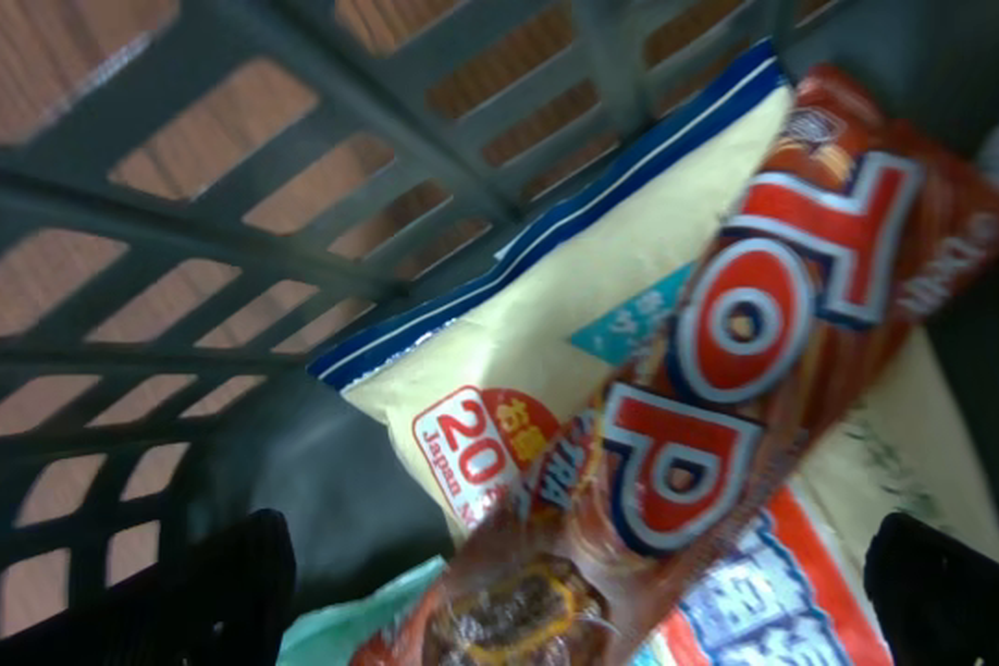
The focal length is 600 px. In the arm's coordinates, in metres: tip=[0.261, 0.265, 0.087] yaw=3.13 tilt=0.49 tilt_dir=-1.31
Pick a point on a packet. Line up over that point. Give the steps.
Packet: pixel (639, 496)
Spot straight below the gripper: (588, 506)
Gap right in the picture ≈ 0.010 m
Gap up in the picture ≈ 0.002 m
Picture right, in the arm's axes = (cos(yaw), sin(yaw)) = (cos(3.13), sin(3.13)) = (-1.000, 0.012)
Picture up, in the arm's axes = (-sin(yaw), cos(yaw)) = (-0.012, -1.000)
Move = gap right * picture right + gap up * picture up = 0.010 * (-1.000, 0.012) + 0.002 * (-0.012, -1.000) = (-0.010, -0.002) m
New position = tip + move = (0.261, 0.265) + (-0.010, -0.002) = (0.251, 0.263) m
Distance to move = sqrt((-0.010)^2 + (-0.002)^2) = 0.010 m
Lined up before the move (within 0.02 m)? 0.010 < 0.02, so yes
